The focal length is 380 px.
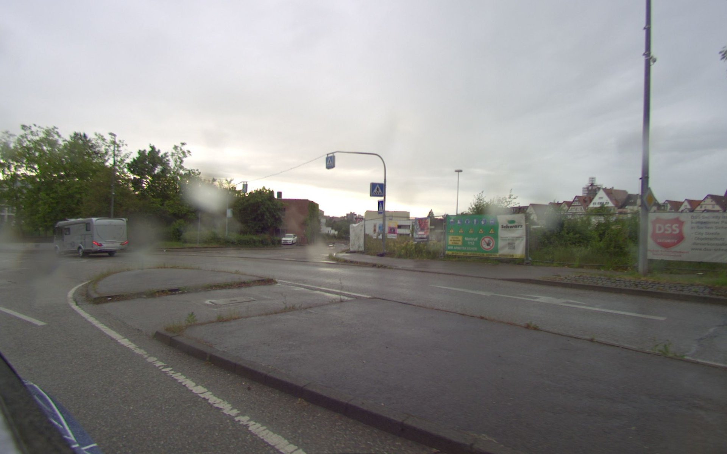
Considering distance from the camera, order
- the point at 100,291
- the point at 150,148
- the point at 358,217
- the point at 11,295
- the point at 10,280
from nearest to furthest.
1. the point at 100,291
2. the point at 11,295
3. the point at 10,280
4. the point at 358,217
5. the point at 150,148

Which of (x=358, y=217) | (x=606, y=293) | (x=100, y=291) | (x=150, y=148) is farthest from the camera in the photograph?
(x=150, y=148)

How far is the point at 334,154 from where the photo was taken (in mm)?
24290

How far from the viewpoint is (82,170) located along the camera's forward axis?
41.8 metres

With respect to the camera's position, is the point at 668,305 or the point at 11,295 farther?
the point at 11,295

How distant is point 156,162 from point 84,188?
29.6 feet

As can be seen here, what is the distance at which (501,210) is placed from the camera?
17.1 m

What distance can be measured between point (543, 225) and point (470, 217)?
148 inches

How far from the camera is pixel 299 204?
6381 cm

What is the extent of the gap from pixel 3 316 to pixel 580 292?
11.8 metres

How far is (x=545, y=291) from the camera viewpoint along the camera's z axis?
8.77m

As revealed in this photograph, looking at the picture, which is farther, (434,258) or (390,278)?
(434,258)

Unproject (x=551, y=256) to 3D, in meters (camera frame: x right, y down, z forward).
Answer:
(7.60, 1.16, 14.84)

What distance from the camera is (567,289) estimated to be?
9.00 meters

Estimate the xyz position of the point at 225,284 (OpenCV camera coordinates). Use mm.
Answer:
(-3465, 1504, 9921)

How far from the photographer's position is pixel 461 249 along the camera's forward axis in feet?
53.3

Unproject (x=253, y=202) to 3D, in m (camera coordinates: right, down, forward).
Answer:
(-11.53, -2.47, 41.60)

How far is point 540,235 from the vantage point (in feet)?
55.1

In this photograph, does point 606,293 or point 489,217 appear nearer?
point 606,293

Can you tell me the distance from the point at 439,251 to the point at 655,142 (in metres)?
9.36

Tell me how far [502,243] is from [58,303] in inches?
560

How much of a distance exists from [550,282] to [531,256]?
5960mm

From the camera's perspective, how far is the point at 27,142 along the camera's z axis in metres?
51.0
